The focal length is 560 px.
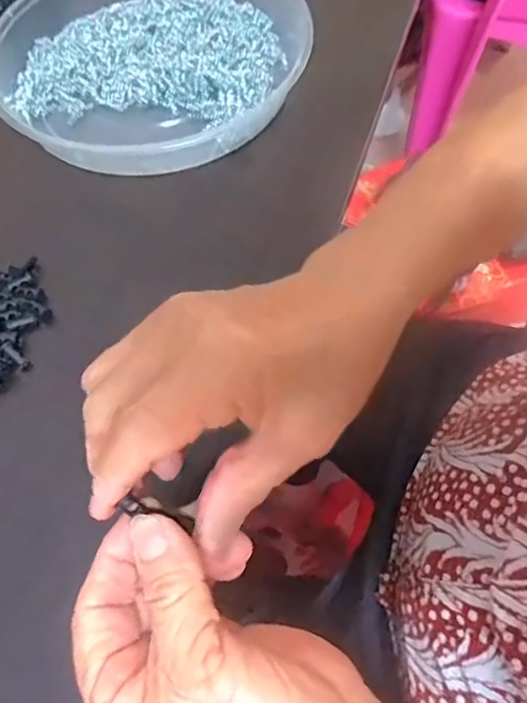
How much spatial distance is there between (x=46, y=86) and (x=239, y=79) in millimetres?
151

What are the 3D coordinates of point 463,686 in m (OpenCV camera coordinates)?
(0.106, 0.178, 0.300)

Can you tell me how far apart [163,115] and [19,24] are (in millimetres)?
151

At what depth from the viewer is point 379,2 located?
0.609 meters

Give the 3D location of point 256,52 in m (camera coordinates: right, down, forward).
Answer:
(-0.005, -0.233, 0.431)

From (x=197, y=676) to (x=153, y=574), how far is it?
3.7 centimetres

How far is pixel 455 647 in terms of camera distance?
0.307 metres

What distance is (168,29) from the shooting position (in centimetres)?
44.9

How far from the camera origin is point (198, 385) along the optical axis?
17.4 cm

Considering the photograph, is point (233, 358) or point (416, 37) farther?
point (416, 37)

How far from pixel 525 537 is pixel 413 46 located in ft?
3.703

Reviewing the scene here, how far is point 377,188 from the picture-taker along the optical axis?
2.586ft

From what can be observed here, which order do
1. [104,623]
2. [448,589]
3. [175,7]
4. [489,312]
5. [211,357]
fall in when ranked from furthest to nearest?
1. [489,312]
2. [175,7]
3. [448,589]
4. [104,623]
5. [211,357]

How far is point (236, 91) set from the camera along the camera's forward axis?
41.3cm

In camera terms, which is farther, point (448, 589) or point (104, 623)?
point (448, 589)

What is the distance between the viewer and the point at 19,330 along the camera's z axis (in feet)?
1.052

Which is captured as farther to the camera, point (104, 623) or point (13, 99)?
point (13, 99)

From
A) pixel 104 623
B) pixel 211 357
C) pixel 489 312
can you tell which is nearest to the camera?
pixel 211 357

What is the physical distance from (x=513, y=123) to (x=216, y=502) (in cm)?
22.2

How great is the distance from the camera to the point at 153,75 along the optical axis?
1.395 ft

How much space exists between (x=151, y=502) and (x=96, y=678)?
0.060 metres

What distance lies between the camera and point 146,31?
0.454 m

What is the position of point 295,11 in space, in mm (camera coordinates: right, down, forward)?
(24, -261, 426)
